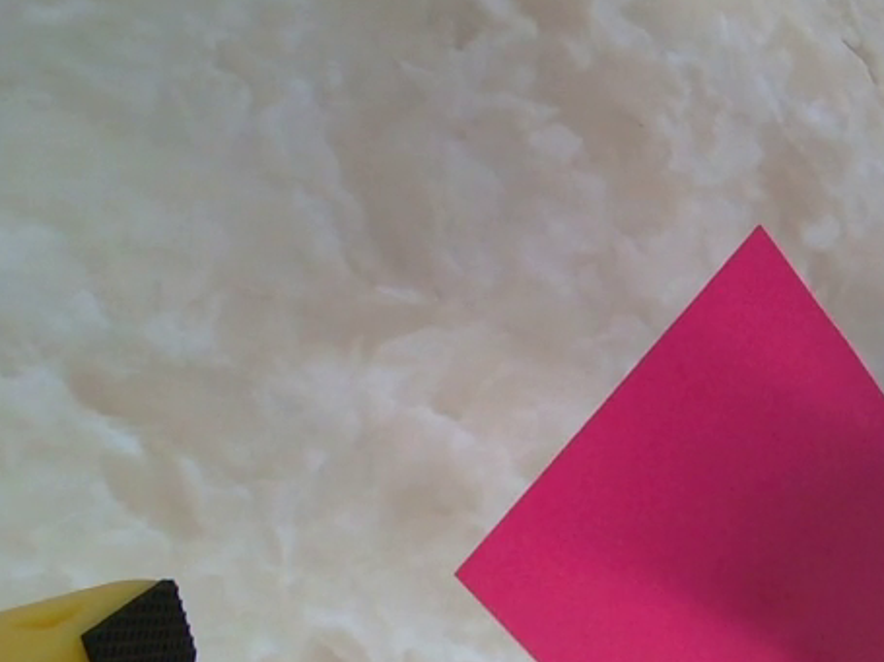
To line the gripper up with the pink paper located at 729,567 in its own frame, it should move 63 mm to the right and 125 mm down.
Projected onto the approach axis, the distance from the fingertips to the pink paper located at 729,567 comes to 148 mm.
